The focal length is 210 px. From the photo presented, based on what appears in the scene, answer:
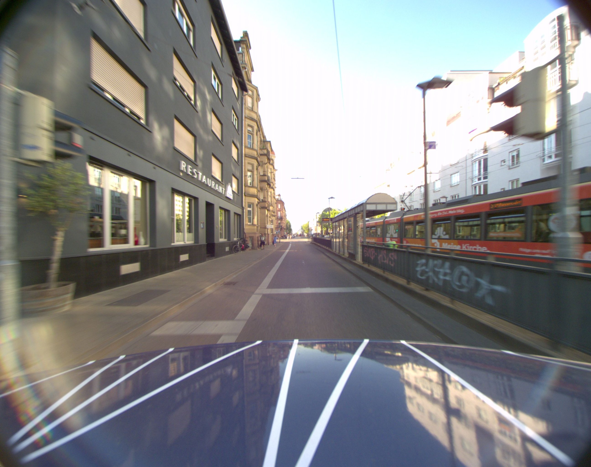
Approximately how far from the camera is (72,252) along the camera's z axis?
4608mm

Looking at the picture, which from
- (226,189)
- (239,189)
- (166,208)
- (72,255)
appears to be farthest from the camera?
(239,189)

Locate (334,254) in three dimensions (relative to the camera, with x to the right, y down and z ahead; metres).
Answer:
(2.63, 1.32, 14.51)

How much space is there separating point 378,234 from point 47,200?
21.3m

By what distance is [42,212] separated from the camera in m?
3.69

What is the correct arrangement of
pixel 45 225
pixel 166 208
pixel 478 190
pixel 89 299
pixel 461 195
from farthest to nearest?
pixel 461 195
pixel 478 190
pixel 166 208
pixel 89 299
pixel 45 225

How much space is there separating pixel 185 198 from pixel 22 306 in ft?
22.9

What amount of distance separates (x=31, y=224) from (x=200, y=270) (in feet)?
19.1

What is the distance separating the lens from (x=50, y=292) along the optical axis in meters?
4.01

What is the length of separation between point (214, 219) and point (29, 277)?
8.90 meters

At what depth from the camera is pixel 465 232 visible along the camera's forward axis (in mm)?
13092

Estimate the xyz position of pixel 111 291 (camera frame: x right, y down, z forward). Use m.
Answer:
(-4.86, 1.47, 5.45)

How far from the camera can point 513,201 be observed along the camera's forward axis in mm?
7784

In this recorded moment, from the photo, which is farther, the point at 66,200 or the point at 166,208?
the point at 166,208

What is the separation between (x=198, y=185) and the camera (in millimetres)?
10768

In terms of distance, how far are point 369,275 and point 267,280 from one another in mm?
3716

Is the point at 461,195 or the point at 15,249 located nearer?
the point at 15,249

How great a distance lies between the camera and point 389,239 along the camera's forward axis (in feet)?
61.0

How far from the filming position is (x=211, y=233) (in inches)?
496

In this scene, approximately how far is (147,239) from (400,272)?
8.10 meters

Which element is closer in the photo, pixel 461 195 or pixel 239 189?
pixel 239 189

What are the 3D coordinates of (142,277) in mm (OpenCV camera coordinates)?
(-4920, 1327, 6614)

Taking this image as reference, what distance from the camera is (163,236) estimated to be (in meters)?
7.75
